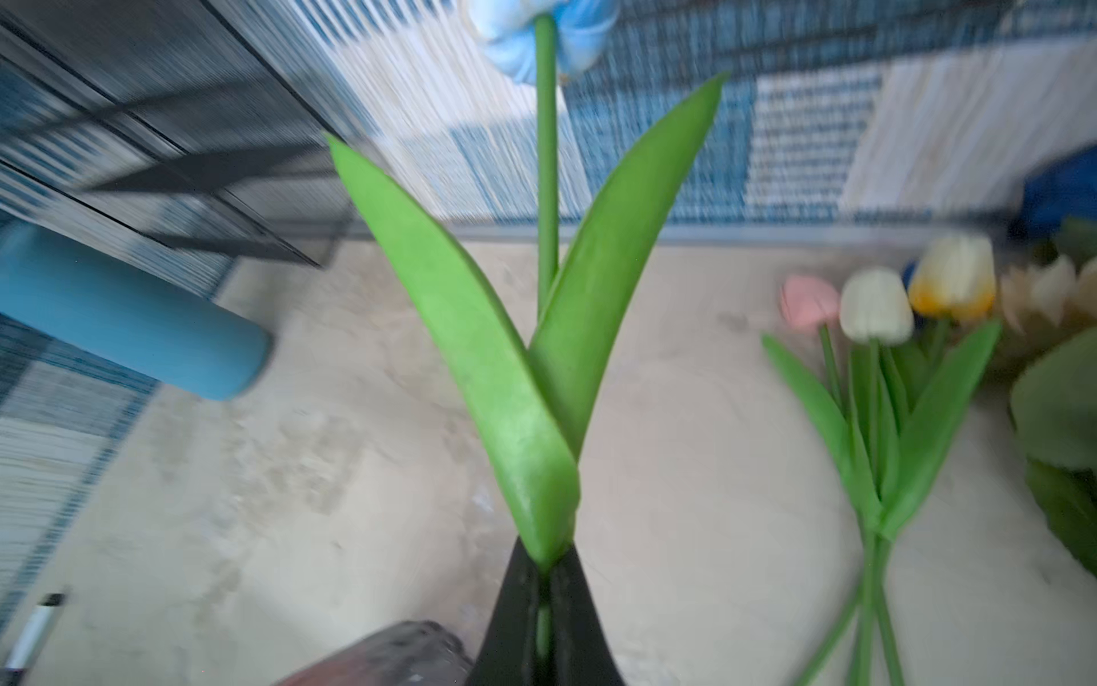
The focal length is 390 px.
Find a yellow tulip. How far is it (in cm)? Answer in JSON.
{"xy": [954, 275], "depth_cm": 21.2}
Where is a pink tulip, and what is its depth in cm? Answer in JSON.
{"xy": [809, 296], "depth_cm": 26.8}
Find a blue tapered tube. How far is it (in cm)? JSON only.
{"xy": [223, 358], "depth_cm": 44.5}
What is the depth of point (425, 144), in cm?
40.9
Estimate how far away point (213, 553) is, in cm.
39.1
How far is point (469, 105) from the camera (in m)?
0.351
